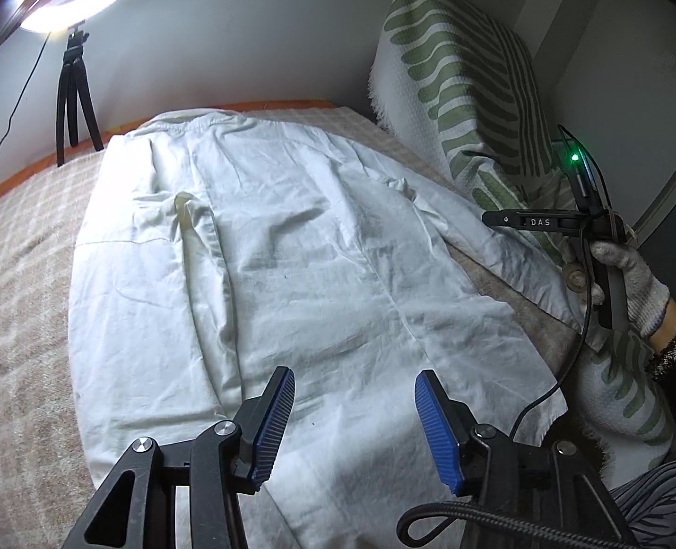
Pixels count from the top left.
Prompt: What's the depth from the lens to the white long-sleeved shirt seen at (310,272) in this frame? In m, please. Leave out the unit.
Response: 0.222

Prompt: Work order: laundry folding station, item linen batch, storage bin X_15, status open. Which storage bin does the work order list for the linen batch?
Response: The work order lists storage bin X_15.

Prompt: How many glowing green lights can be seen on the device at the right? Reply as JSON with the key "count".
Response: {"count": 1}

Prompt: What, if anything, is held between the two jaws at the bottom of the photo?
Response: Nothing is held between the jaws, which are open.

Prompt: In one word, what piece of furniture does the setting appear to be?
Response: Bed

